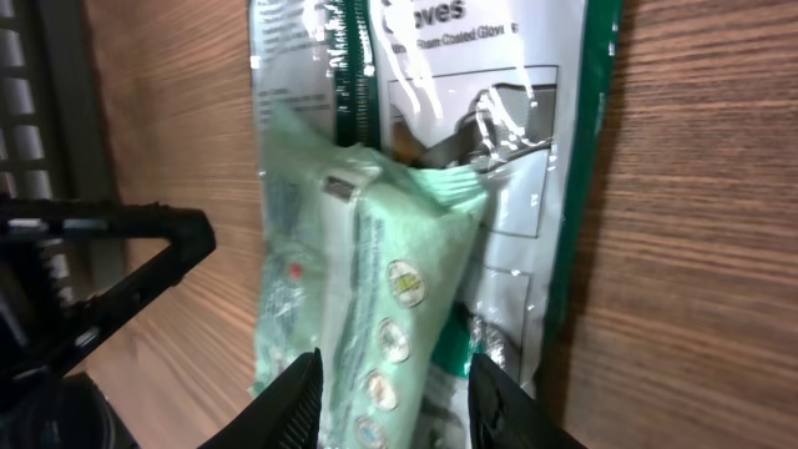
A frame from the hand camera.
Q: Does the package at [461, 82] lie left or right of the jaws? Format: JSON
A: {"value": "right"}
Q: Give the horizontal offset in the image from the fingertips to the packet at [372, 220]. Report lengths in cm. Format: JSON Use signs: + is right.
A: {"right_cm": -0.6}
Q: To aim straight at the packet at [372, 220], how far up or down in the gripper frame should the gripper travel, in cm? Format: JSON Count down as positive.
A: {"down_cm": -2.7}
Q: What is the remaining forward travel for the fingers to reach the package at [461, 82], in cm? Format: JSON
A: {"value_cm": 3.5}
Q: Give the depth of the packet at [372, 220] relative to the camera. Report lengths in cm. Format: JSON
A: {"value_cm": 10.7}
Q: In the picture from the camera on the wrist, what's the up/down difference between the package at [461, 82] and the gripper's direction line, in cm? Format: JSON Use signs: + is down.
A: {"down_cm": -6.1}
